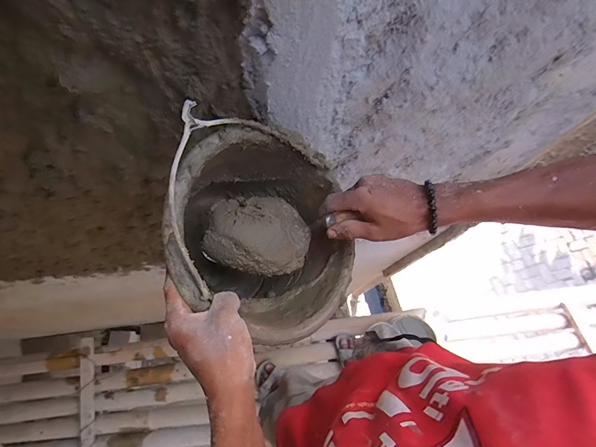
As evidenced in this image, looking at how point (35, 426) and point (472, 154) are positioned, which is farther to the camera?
point (35, 426)

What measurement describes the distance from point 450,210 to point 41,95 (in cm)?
49.5

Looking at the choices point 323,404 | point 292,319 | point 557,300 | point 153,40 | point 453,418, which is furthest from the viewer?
point 557,300

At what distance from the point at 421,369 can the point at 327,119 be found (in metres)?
0.355

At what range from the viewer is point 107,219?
752 mm

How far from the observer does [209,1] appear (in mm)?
316

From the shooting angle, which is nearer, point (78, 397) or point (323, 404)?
point (323, 404)

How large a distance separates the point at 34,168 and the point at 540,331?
177.9cm

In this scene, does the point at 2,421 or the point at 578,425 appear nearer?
the point at 578,425

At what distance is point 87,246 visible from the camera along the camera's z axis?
2.881 ft

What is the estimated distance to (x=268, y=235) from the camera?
40.3 centimetres

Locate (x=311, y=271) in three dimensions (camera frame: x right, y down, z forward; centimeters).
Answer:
(1.9, 6.8, 47.5)

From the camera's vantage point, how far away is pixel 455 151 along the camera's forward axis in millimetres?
711

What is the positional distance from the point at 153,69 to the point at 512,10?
41.6 centimetres

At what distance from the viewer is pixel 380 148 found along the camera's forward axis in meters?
0.649

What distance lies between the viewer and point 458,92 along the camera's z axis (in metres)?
0.526

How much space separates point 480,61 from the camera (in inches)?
18.36

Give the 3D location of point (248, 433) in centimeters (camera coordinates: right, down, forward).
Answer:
(-4.3, 17.9, 28.4)

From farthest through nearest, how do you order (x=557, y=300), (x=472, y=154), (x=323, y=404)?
(x=557, y=300) > (x=472, y=154) > (x=323, y=404)

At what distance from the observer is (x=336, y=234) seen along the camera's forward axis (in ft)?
1.335

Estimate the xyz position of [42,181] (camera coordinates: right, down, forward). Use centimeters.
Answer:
(-43.7, -7.1, 55.4)

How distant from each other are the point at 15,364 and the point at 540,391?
1.800 meters

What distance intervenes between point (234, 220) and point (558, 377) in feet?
1.027
